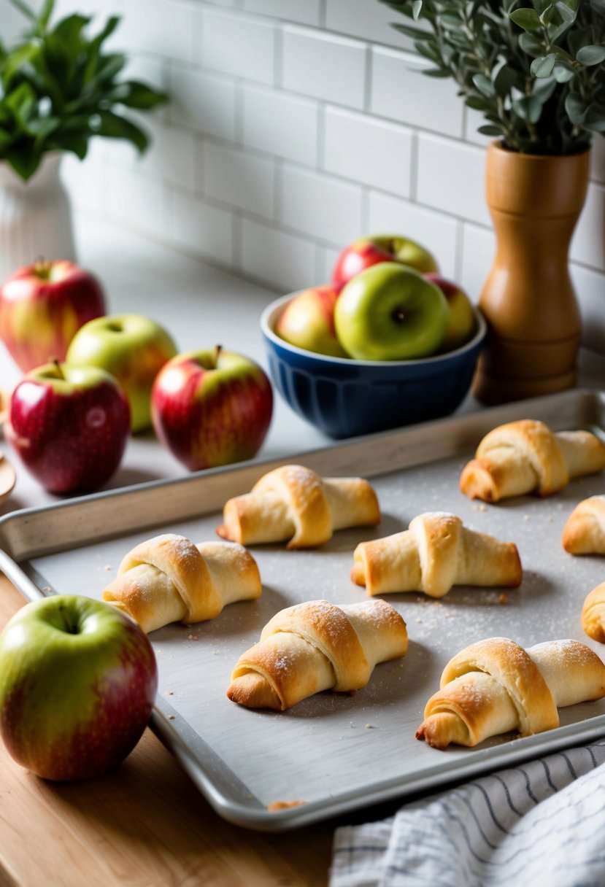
How much farther away does the wooden vase at (531, 275) sit than the baked crescent roll at (317, 652)?
A. 0.17 m
B. 0.28 m
-> B
Measure the straight-line distance from the baked crescent roll at (317, 652) to the wooden vase at (531, 275).
A. 0.27 m
B. 0.40 m
C. 0.57 m
D. 0.83 m
-> B
what is distance of the green apple at (125, 357) to the camera
A. 1.28 m
B. 0.75 m
-> A
nearer the camera? pixel (365, 184) or the red apple at (69, 426)
A. the red apple at (69, 426)
B. pixel (365, 184)
-> A
